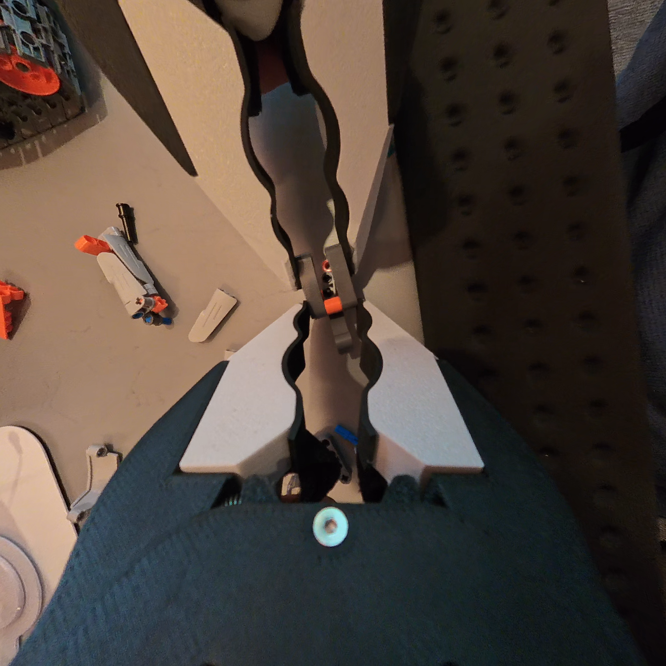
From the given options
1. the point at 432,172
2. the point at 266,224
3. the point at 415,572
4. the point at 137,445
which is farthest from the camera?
the point at 432,172

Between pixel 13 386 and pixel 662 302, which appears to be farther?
pixel 13 386

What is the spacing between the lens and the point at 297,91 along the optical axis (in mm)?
117

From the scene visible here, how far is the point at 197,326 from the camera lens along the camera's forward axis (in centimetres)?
17.7

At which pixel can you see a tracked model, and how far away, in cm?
(28, 72), 16.4 cm

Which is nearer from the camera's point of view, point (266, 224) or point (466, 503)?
point (466, 503)

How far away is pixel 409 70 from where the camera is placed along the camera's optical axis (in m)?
0.138

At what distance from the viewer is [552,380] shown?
138mm

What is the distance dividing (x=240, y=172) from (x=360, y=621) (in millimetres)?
118

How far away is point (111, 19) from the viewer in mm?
71

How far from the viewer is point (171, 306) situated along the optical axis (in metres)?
0.187

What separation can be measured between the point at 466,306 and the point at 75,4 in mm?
164

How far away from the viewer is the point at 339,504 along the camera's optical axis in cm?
5.2

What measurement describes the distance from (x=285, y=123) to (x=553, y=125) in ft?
0.458

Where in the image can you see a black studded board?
(504,252)

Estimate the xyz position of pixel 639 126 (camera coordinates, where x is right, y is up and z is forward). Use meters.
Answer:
(0.167, 0.112, 0.152)

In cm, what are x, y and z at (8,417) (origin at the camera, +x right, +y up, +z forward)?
(-24.5, -6.4, 21.2)

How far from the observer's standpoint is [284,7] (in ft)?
0.311

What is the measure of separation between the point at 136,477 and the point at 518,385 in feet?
0.519
